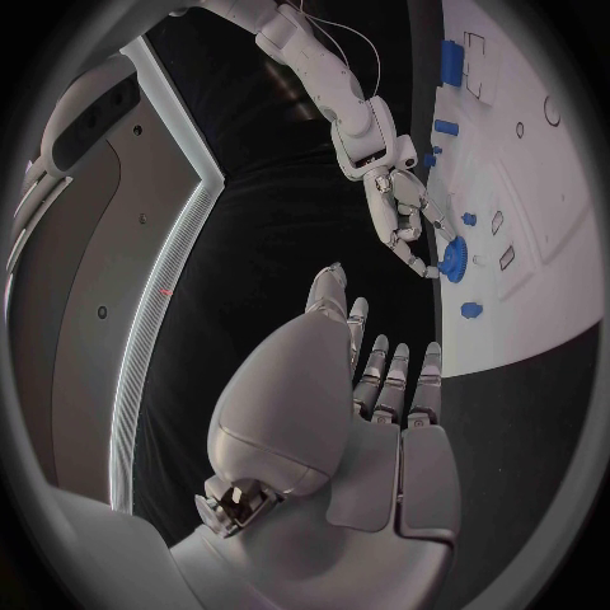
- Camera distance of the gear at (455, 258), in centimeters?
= 19
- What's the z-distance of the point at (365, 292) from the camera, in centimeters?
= 66
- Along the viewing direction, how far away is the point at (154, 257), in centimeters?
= 100
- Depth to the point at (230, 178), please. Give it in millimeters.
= 1333
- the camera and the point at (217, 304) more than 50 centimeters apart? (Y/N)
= Y
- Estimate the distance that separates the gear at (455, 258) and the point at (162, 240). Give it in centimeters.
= 163
